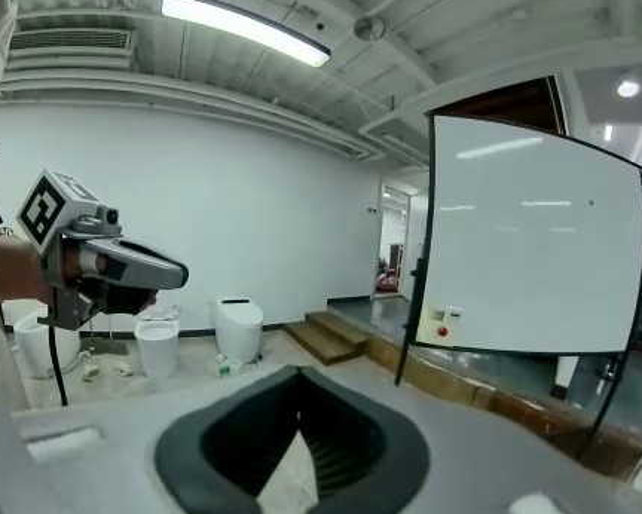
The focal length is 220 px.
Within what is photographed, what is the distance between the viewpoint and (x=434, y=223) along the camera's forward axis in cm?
76.9

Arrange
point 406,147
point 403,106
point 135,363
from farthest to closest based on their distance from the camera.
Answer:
point 406,147 > point 403,106 > point 135,363

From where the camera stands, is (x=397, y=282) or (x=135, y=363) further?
(x=397, y=282)

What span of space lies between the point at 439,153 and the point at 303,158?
2.359m

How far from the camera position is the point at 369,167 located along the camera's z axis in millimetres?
3503

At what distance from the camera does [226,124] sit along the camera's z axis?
2206 millimetres

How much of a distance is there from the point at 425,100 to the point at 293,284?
2.567 metres

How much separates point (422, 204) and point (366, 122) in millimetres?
1762

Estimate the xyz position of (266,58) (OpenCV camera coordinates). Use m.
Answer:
(-0.476, -1.877, 1.661)

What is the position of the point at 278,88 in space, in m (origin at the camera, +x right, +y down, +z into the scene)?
(-0.445, -1.900, 2.137)

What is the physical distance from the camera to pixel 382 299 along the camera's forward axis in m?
3.972

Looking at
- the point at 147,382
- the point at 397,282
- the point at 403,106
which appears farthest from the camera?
the point at 397,282

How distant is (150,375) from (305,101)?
322.3cm

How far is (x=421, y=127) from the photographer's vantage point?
2.343 metres

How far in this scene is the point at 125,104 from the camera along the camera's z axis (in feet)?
4.959

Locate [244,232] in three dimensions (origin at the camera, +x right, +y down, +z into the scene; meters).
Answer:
(-0.873, -0.282, 2.459)

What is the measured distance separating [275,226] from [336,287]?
130.7 centimetres

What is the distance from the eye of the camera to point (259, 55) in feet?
5.299

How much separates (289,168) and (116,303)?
277.5cm

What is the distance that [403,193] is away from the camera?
417.3 cm

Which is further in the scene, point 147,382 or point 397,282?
point 397,282

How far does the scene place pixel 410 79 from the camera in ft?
6.031

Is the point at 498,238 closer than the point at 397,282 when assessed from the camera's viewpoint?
Yes
